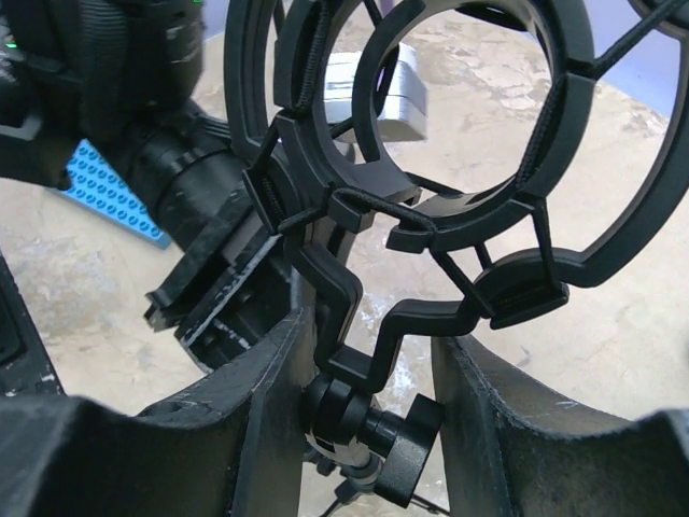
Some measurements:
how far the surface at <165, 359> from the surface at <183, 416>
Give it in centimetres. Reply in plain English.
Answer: Going straight from the surface at <165, 359> to the surface at <183, 416> covers 40.3 cm.
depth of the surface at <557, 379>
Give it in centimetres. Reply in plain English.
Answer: The surface at <557, 379> has a depth from the camera of 39.2 cm.
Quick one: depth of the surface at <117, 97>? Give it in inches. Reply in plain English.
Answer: Seen from the camera, the surface at <117, 97> lies at a depth of 8.1 in.
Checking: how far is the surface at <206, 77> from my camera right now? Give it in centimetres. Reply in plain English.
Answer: In camera coordinates, the surface at <206, 77> has a depth of 66.2 cm.
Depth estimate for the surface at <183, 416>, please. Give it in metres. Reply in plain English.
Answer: The z-distance from the camera to the surface at <183, 416> is 0.070 m.
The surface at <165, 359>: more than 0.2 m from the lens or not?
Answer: Yes
